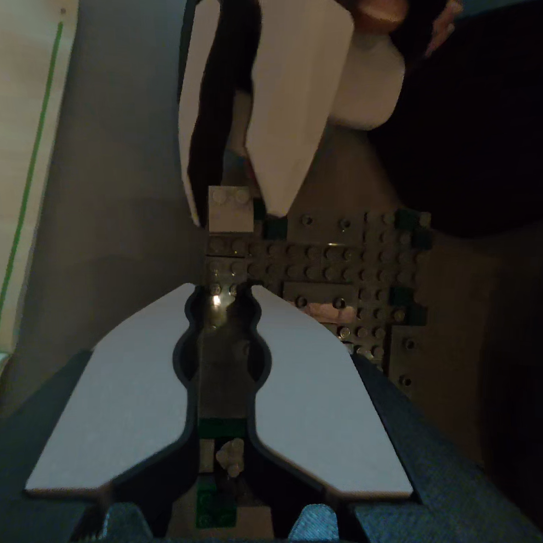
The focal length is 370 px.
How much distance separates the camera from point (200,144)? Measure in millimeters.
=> 155 millimeters
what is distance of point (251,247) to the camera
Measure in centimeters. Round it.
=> 15 centimeters
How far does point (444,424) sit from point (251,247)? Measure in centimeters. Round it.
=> 15 centimeters
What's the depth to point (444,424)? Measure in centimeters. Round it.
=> 20 centimeters
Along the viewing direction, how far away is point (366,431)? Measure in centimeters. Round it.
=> 7 centimeters
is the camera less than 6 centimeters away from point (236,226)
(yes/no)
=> No
